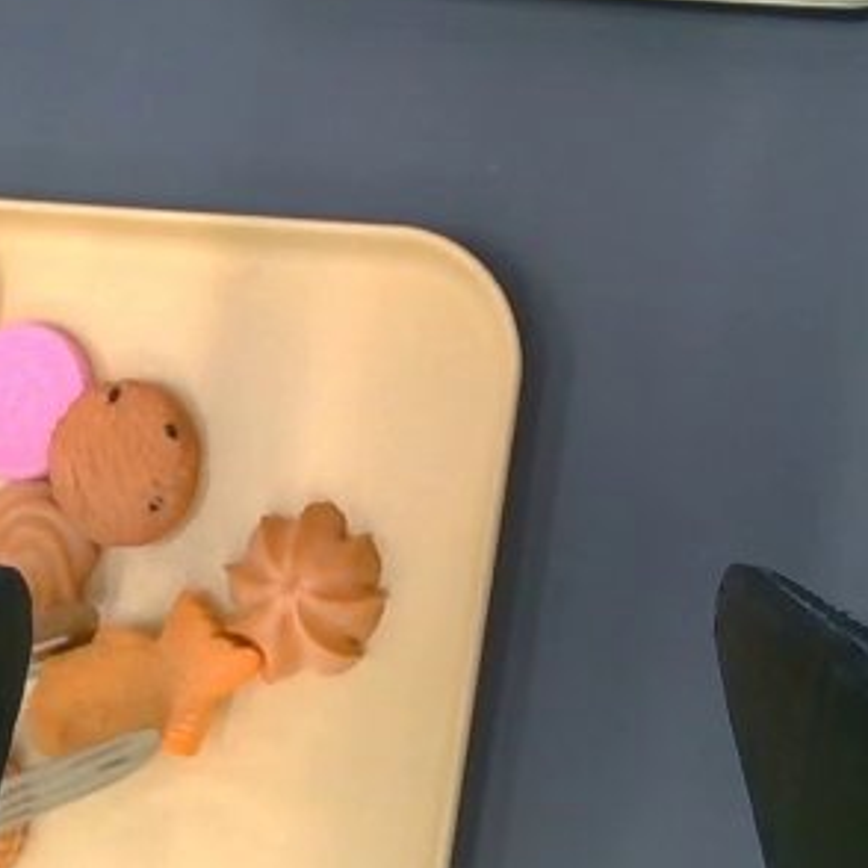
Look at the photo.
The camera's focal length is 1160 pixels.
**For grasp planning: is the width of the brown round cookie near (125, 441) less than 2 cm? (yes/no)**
No

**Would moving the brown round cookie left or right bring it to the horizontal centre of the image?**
Right

